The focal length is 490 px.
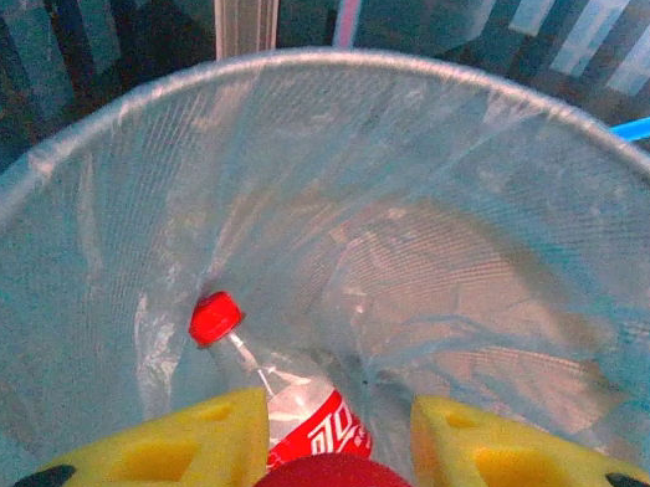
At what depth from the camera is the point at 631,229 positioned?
19.2 centimetres

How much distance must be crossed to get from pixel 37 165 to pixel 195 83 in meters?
0.06

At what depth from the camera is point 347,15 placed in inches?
15.04

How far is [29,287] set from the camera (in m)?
0.14

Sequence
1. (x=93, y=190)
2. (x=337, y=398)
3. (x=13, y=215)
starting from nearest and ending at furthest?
(x=13, y=215)
(x=93, y=190)
(x=337, y=398)

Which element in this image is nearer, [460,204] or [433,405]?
[433,405]

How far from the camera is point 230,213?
0.739ft

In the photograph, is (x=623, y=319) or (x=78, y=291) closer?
(x=78, y=291)

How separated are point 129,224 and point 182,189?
25 millimetres

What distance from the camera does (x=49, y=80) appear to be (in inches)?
9.52

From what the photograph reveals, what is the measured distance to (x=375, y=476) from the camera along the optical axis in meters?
0.06

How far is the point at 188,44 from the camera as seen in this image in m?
0.36

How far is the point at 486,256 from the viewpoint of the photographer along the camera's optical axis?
24.9 cm

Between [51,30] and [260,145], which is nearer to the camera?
[260,145]

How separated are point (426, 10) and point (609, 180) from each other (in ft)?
0.74

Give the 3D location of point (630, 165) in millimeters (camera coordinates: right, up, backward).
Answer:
(121, 31, -188)

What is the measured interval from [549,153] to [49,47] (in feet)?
0.78

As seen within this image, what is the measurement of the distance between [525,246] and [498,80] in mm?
79

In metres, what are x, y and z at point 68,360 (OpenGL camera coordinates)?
(-0.091, -0.042, -0.172)

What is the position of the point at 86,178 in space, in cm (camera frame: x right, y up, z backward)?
(-7.6, 2.1, -15.3)

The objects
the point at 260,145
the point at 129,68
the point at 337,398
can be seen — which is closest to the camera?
the point at 260,145

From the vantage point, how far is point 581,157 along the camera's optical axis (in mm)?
196

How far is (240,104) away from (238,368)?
0.15 meters
